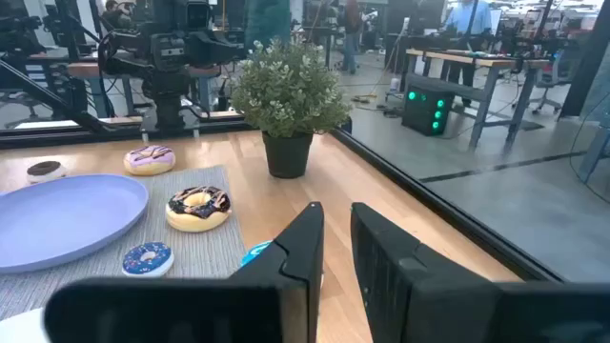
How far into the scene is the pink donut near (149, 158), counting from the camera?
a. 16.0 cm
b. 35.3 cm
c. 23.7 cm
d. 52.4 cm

d.

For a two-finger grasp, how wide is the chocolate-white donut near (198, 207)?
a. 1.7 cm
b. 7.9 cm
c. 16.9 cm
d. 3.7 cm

b.

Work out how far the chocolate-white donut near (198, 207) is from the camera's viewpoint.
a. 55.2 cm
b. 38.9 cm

b.

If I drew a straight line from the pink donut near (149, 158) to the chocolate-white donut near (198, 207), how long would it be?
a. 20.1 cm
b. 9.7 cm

a.

